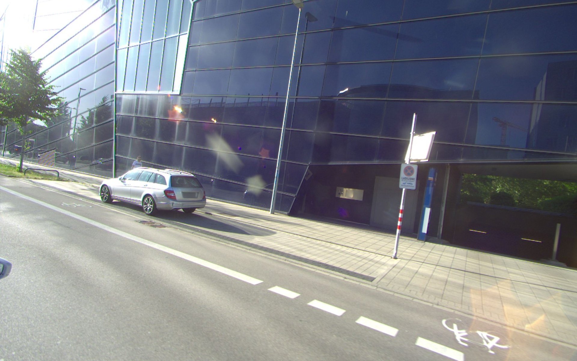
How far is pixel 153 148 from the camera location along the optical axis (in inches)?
717

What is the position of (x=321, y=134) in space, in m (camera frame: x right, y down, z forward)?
(1.29, -2.12, 12.13)

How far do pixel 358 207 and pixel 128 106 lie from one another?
1644 centimetres

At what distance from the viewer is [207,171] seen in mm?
15561

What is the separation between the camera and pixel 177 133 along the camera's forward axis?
16.9 metres

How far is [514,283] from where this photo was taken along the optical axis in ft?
20.8

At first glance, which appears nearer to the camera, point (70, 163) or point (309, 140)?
point (309, 140)

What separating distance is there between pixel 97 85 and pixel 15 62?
210 inches

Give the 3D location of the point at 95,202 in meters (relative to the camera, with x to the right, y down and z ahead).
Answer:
(-6.91, 0.48, 10.54)

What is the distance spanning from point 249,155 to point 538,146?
34.8ft

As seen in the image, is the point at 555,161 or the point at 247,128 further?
the point at 247,128

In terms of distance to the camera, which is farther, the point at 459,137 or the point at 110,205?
the point at 110,205

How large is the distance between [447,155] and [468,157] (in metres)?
0.61

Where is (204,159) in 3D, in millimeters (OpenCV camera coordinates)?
(-4515, -1464, 15756)

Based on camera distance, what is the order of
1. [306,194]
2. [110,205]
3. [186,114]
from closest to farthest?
1. [110,205]
2. [306,194]
3. [186,114]

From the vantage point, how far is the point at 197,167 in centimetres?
1596

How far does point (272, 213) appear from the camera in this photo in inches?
491

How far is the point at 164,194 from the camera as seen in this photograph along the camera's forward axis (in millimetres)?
9318

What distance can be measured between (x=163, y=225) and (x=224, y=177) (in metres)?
6.75

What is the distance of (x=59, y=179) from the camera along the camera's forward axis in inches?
650

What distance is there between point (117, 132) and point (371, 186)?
684 inches

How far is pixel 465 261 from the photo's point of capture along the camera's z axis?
7.75m

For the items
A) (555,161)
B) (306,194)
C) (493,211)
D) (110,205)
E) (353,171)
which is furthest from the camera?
(493,211)
